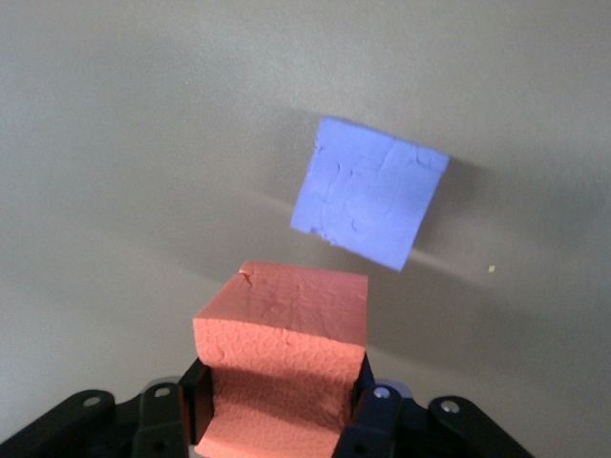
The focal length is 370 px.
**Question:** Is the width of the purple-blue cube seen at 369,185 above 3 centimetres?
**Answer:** Yep

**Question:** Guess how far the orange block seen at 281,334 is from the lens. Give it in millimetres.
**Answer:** 130 millimetres

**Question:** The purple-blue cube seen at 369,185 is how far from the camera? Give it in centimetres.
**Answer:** 18 centimetres

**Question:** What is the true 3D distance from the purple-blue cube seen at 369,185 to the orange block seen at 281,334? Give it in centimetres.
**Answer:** 8 centimetres

